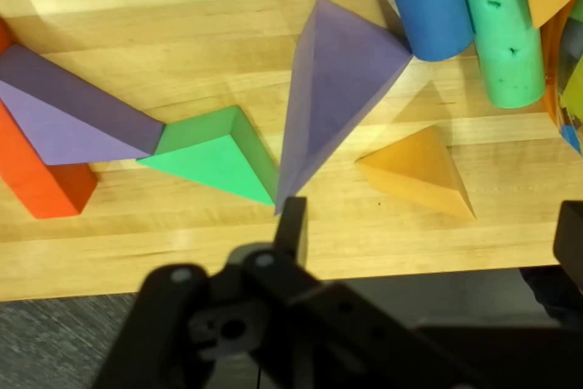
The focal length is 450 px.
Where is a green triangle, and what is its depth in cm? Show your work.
Pixel: (210, 152)
Opposite edges: (205, 184), (229, 107)
Span in the image = √((229 - 205)² + (184 - 107)²) = 81 px
Actual span ≈ 5.8 cm
Depth = focal length · actual span / span in the image = 450 · 5.8 / 81 = 32.2 cm
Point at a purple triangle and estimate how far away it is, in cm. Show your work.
Pixel: (80, 126)
Opposite edges: (43, 159), (85, 82)
Span in the image = √((85 - 43)² + (159 - 82)²) = 88 px
Actual span ≈ 5.9 cm
Depth = focal length · actual span / span in the image = 450 · 5.9 / 88 = 30.2 cm
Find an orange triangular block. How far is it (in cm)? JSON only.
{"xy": [409, 169], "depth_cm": 32.8}
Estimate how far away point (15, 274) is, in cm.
45.0
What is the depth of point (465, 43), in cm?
26.6
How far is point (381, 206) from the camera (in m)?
0.41
